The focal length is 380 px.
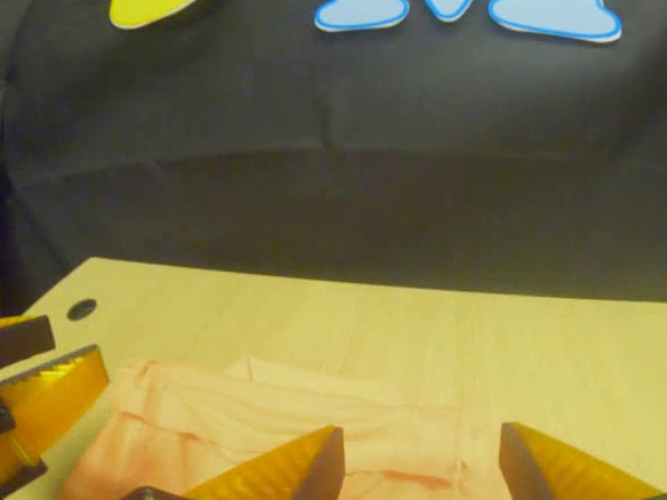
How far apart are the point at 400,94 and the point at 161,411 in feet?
1.368

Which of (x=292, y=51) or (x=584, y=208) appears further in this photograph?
(x=292, y=51)

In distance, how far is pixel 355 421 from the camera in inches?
9.84

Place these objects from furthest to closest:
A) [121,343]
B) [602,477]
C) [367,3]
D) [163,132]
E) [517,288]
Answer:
[163,132], [517,288], [121,343], [367,3], [602,477]

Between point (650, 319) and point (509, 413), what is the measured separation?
0.254 m

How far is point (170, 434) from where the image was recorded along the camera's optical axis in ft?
0.793

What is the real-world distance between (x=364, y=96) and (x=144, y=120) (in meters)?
0.335

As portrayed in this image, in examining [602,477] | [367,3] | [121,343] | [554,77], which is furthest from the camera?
[121,343]

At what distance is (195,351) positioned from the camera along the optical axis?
1.147 ft

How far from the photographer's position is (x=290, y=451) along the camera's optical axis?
0.387ft

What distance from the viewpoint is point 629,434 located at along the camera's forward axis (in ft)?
0.620

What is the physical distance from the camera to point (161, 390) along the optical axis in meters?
0.288

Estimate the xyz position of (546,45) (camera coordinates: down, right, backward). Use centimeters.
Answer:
(-25.5, 20.2, -27.7)

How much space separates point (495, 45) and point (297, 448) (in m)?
0.415

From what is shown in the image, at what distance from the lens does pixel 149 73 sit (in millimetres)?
427

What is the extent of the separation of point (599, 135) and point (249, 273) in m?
0.484

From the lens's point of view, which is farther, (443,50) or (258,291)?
(258,291)

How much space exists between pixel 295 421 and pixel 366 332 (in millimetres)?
134

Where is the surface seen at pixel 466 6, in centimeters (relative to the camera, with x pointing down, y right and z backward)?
(-30.1, 11.7, -28.7)

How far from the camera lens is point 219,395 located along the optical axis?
0.922 ft

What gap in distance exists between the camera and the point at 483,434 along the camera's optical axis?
228 millimetres

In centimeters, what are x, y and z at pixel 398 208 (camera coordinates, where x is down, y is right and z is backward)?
(-5.4, 7.2, -40.9)

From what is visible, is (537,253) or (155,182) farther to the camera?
(155,182)
